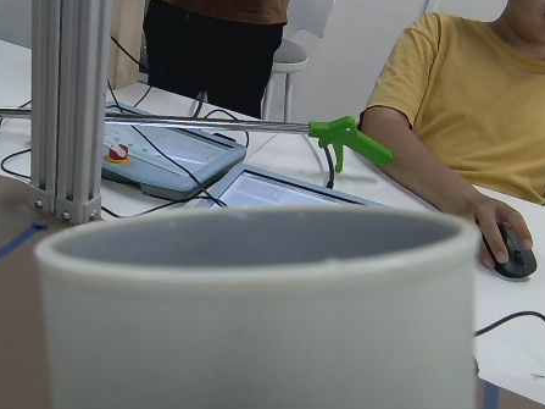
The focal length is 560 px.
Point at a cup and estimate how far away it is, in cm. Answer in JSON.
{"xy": [270, 346], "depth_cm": 10.4}
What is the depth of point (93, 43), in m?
0.461
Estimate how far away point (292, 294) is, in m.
0.103
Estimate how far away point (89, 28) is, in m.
0.454
